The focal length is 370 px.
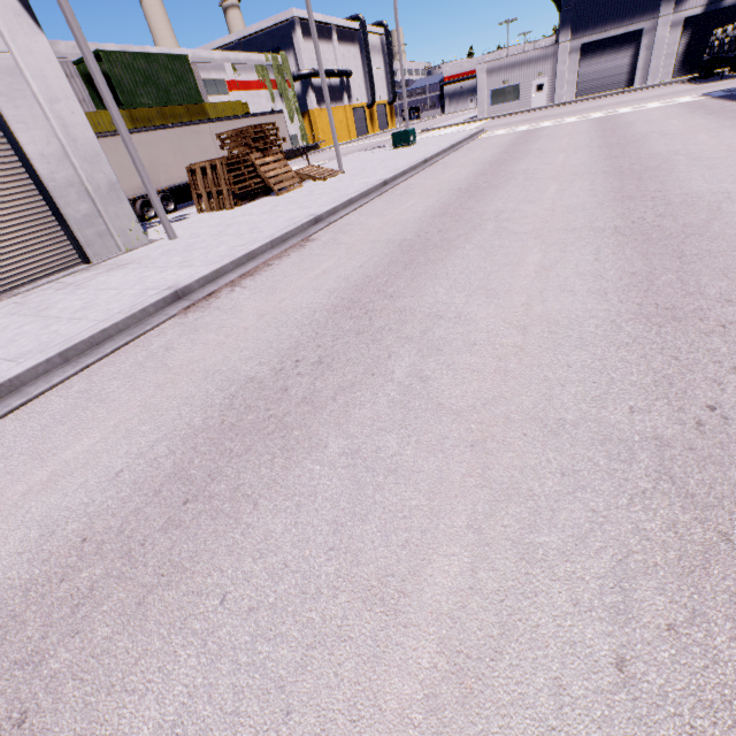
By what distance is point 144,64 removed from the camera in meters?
22.3

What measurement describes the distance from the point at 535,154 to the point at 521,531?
1595 centimetres

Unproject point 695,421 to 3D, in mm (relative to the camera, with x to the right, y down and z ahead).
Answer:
(2325, 380, 2615)

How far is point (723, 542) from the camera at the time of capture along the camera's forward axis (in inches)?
76.7

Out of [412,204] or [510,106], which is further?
[510,106]

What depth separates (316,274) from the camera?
6.92 m

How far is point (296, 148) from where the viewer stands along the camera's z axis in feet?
77.2

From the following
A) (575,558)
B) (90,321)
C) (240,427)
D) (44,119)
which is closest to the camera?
(575,558)

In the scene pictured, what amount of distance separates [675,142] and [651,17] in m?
37.2

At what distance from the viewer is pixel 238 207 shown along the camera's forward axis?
596 inches

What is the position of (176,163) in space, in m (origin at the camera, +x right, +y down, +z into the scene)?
(-10.46, -11.15, 20.11)

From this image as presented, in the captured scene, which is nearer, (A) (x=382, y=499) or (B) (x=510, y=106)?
(A) (x=382, y=499)

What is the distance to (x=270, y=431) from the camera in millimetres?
3375

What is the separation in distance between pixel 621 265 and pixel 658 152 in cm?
862

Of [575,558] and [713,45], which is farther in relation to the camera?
[713,45]

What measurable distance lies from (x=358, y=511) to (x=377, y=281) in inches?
168

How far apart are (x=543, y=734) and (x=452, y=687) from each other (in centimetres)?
37

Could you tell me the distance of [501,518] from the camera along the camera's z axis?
2283 mm

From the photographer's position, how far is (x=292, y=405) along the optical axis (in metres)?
3.65

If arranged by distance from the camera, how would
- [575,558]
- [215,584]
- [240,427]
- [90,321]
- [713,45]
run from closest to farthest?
[575,558]
[215,584]
[240,427]
[90,321]
[713,45]

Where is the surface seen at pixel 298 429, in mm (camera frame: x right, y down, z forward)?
(-630, 557, 3332)

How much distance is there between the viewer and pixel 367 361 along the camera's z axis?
4062mm

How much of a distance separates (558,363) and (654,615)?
211 cm
